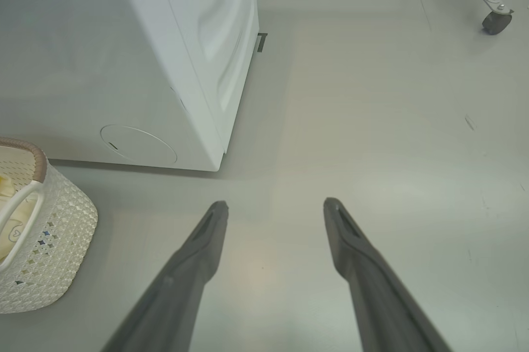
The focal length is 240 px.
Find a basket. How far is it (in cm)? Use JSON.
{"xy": [14, 287], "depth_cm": 26.0}
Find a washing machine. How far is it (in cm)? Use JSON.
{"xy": [106, 78], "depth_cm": 24.4}
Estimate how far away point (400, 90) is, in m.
0.52
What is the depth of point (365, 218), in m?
0.39
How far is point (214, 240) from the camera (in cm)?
8.8
